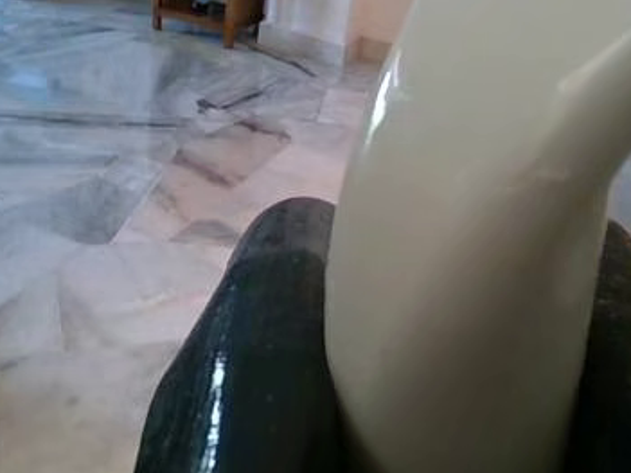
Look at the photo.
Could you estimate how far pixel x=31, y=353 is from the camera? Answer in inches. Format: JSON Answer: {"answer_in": 45.0}
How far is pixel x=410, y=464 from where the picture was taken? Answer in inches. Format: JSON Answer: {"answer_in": 2.4}
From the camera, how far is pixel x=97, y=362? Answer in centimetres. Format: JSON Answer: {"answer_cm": 114.1}
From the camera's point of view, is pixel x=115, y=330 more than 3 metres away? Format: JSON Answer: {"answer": false}
